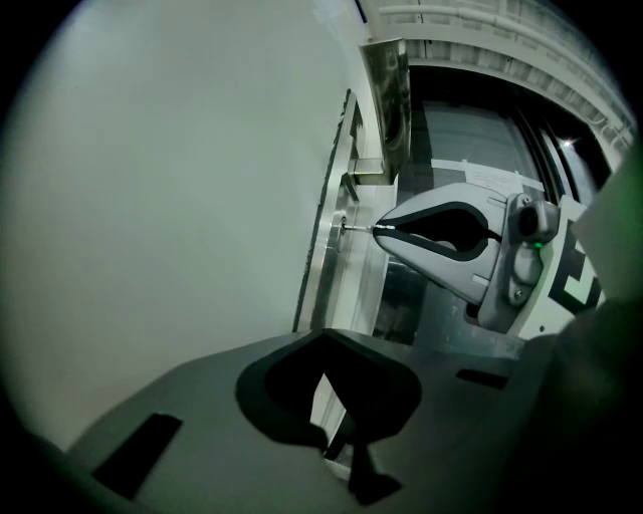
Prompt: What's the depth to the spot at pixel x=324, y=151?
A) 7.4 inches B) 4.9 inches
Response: B

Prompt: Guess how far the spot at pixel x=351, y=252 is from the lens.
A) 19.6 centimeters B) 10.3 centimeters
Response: A

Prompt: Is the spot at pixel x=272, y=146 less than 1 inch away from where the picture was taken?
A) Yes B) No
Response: B

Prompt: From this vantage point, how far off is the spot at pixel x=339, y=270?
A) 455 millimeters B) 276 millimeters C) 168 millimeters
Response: C

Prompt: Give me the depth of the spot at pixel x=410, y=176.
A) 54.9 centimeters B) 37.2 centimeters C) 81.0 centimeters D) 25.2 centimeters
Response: A

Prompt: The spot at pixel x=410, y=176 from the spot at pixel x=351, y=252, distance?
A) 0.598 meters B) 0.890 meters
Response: A

